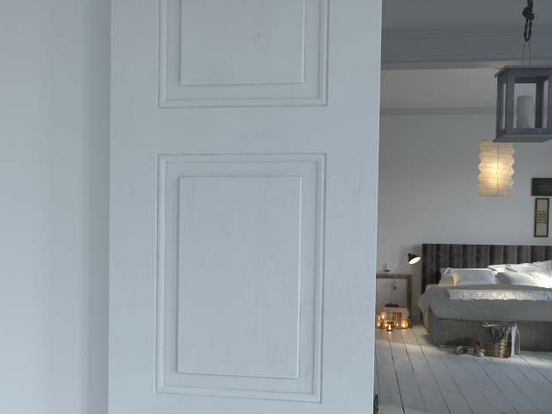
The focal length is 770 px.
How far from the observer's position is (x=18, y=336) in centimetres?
203

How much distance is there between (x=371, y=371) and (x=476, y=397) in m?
4.37

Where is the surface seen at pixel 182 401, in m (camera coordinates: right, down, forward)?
(-0.23, 0.49, 1.90)

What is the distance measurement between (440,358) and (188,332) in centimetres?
606

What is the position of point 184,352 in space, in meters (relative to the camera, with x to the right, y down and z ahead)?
(-0.23, 0.37, 1.90)

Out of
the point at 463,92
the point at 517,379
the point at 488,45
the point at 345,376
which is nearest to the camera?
the point at 345,376

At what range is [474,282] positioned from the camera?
945 centimetres

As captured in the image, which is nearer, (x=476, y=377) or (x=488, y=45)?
(x=488, y=45)

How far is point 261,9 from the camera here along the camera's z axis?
1895mm

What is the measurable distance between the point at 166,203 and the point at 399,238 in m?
8.74

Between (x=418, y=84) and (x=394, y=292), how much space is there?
308 centimetres

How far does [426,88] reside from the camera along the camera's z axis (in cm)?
880

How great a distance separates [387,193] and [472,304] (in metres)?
2.64

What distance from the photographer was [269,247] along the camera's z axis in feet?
6.18

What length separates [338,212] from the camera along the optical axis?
1865 millimetres

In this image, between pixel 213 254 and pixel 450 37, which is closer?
pixel 213 254

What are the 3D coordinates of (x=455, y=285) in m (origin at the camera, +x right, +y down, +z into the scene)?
(2.10, 0.94, 9.19)

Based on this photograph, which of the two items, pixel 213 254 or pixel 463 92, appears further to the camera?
pixel 463 92

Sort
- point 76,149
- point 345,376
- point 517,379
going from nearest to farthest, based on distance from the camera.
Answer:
1. point 345,376
2. point 76,149
3. point 517,379

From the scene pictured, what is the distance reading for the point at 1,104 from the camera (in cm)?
204

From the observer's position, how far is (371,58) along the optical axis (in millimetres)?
1863

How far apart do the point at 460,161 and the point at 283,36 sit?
8.82 metres

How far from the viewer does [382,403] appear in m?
5.63
